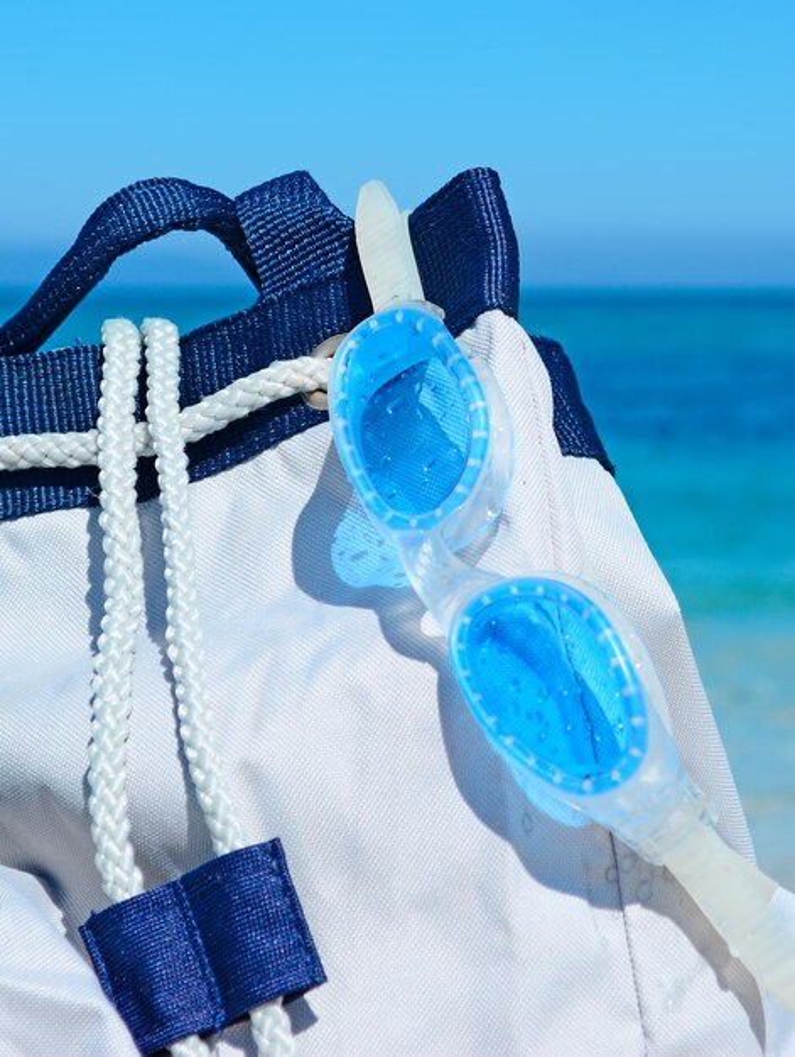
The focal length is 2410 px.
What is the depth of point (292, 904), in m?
0.661
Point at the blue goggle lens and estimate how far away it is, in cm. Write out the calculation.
Position in the image: (409, 417)
Opposite edges: (392, 309), (424, 529)
Apparent size = √((424 - 392)² + (529 - 309)²) = 222 px
Physical size ≈ 6.3 cm
Depth = focal length × physical size / apparent size = 2410 × 6.3 / 222 = 68.4 cm
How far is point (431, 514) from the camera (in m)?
0.671
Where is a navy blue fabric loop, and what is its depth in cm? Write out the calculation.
Position in the image: (205, 948)
Opposite edges: (103, 990), (299, 907)
Apparent size = √((299 - 103)² + (990 - 907)²) = 213 px
Physical size ≈ 5.8 cm
Depth = focal length × physical size / apparent size = 2410 × 5.8 / 213 = 65.6 cm
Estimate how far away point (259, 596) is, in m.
0.709
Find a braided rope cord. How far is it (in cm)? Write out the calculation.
Position in the image: (188, 628)
Opposite edges: (147, 319), (264, 1054)
Apparent size = √((264 - 147)² + (1054 - 319)²) = 744 px
Physical size ≈ 21.2 cm
Depth = focal length × physical size / apparent size = 2410 × 21.2 / 744 = 68.7 cm
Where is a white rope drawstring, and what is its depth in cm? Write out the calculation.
Position in the image: (118, 623)
Opposite edges: (113, 319), (174, 1054)
Apparent size = √((174 - 113)² + (1054 - 319)²) = 738 px
Physical size ≈ 21.2 cm
Depth = focal length × physical size / apparent size = 2410 × 21.2 / 738 = 69.2 cm
